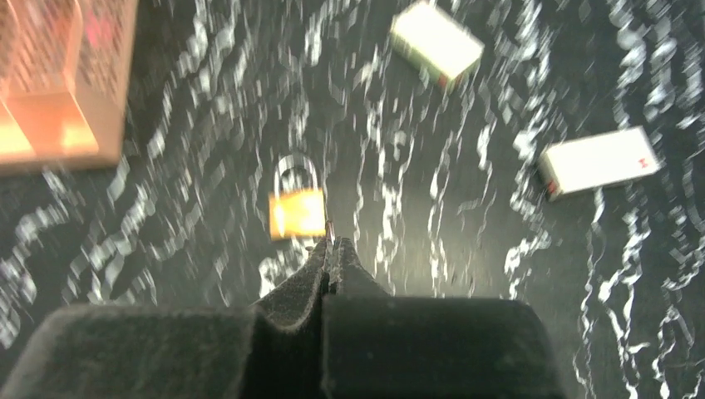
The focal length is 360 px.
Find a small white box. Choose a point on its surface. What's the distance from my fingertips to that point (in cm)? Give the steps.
Where the fingertips would meet: pixel (334, 246), depth ≈ 14.9 cm
Small white box: pixel (608, 158), depth ≈ 41.2 cm
Ahead = object depth − fingertip depth = 41.2 − 14.9 = 26.3 cm
Right of the fingertips ≈ 30.2 cm
Down from the fingertips ≈ -6.9 cm
Straight-line distance = √(ahead² + right² + down²) = √(26.3² + 30.2² + (-6.9)²) = 40.6 cm
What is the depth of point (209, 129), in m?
0.48
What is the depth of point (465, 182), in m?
0.45
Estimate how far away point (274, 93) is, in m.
0.49
